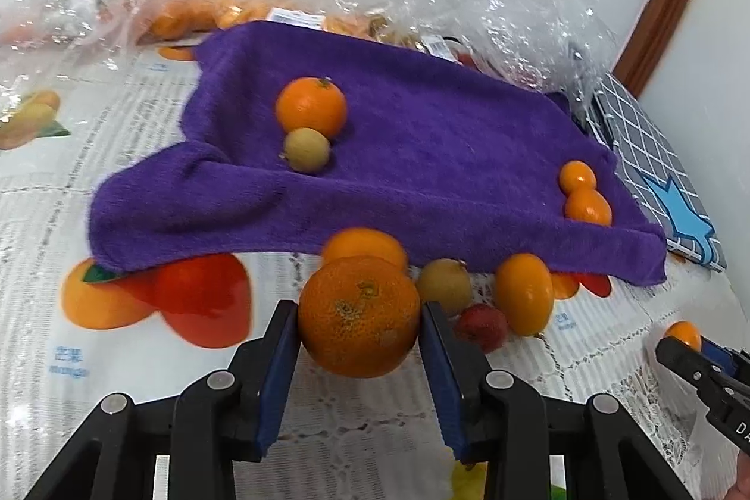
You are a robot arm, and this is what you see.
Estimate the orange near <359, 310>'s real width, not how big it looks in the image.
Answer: about 3.7 centimetres
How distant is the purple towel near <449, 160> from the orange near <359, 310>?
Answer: about 17.9 centimetres
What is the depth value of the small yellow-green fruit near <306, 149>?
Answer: about 18.8 centimetres
